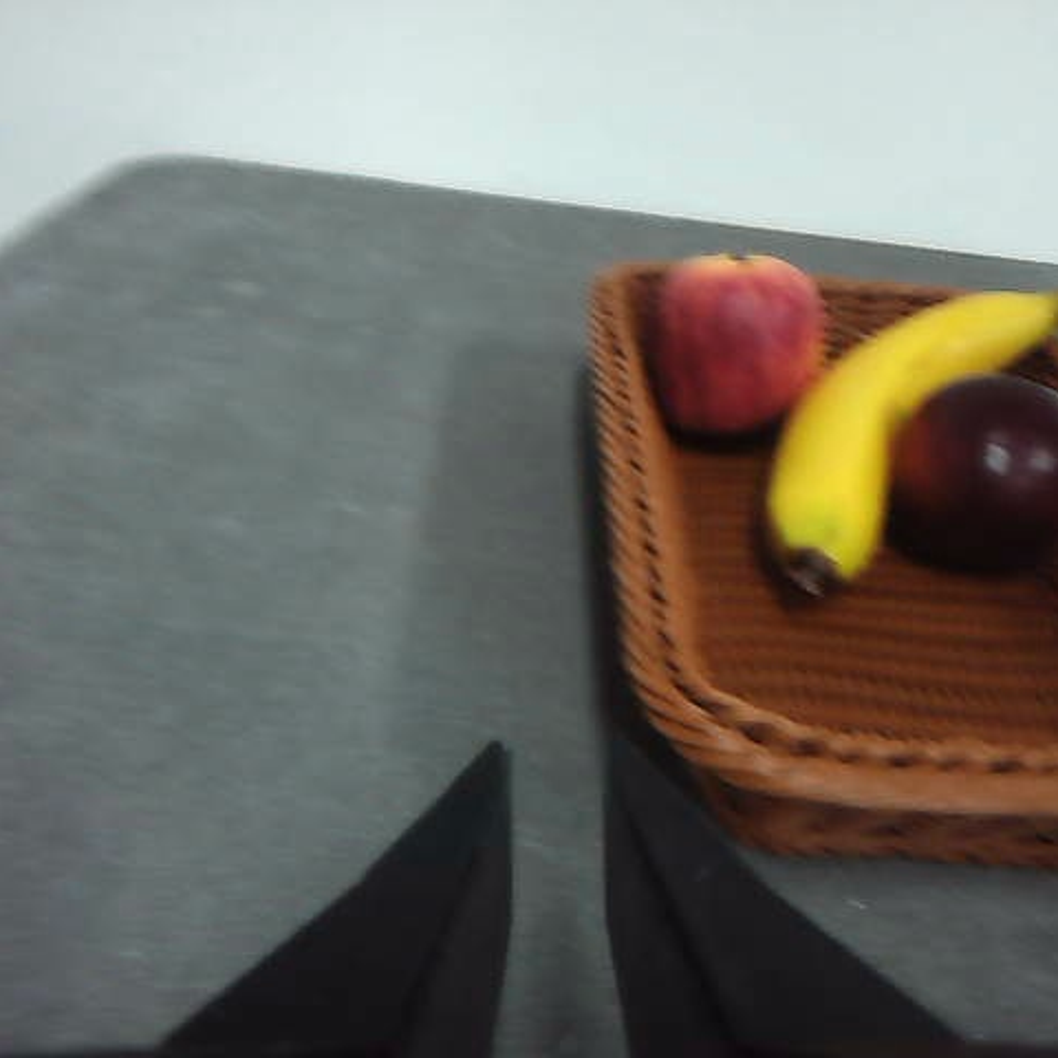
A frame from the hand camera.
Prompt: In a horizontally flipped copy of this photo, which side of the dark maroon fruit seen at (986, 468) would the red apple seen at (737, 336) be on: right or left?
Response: Right

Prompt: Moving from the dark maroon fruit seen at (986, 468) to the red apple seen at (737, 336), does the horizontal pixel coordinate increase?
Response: No

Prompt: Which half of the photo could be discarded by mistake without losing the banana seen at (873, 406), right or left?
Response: Left

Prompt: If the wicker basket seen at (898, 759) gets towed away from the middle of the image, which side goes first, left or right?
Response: Right

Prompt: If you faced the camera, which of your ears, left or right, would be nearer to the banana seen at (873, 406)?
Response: Left

